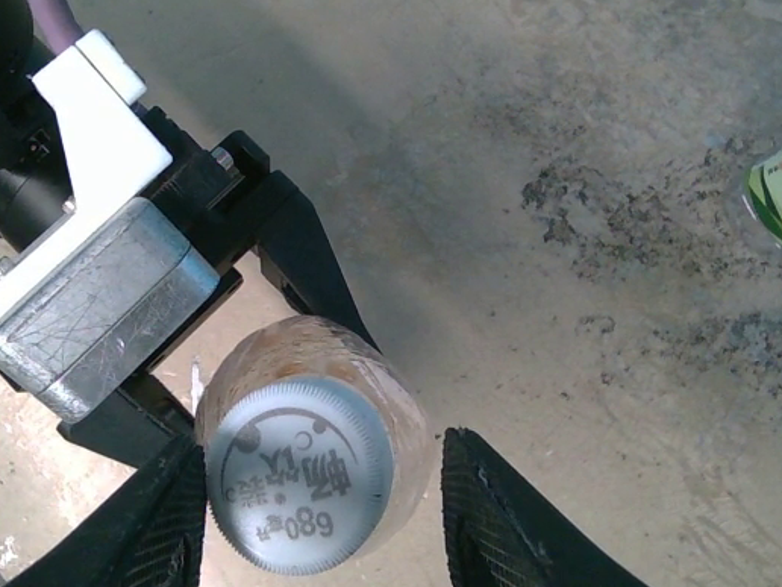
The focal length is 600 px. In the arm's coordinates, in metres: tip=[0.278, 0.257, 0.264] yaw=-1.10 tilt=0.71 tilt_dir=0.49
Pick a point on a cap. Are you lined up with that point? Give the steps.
Cap: pixel (299, 475)
Where the gripper would land if it went straight down: (326, 462)
Gap right in the picture ≈ -0.004 m
Gap up in the picture ≈ -0.002 m
Picture right, in the arm's axes = (cos(yaw), sin(yaw)) = (cos(-1.10), sin(-1.10)) = (0.454, -0.891)
Picture up, in the arm's axes = (-sin(yaw), cos(yaw)) = (0.891, 0.454)
Move = gap right · picture right + gap up · picture up = -0.004 · (0.454, -0.891) + (-0.002) · (0.891, 0.454) = (-0.004, 0.003) m
Goal = tip + move = (0.278, 0.257) + (-0.004, 0.003) = (0.274, 0.260) m
Length of the move = √((-0.004)² + 0.003²) = 0.005 m
Lined up (within 0.02 m)? 0.005 < 0.02, so yes
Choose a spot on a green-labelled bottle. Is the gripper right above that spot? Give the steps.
Green-labelled bottle: pixel (779, 197)
Where the gripper would land if it went straight down: (326, 462)
Gap right in the picture ≈ 0.237 m
Gap up in the picture ≈ 0.113 m
Picture right, in the arm's axes = (cos(yaw), sin(yaw)) = (cos(-1.10), sin(-1.10)) = (0.454, -0.891)
Picture up, in the arm's axes = (-sin(yaw), cos(yaw)) = (0.891, 0.454)
Move = gap right · picture right + gap up · picture up = 0.237 · (0.454, -0.891) + 0.113 · (0.891, 0.454) = (0.208, -0.160) m
Goal = tip + move = (0.278, 0.257) + (0.208, -0.160) = (0.486, 0.097) m
Length of the move = √(0.208² + (-0.160)²) = 0.262 m
Lined up (within 0.02 m)? 0.262 ≥ 0.02, so no
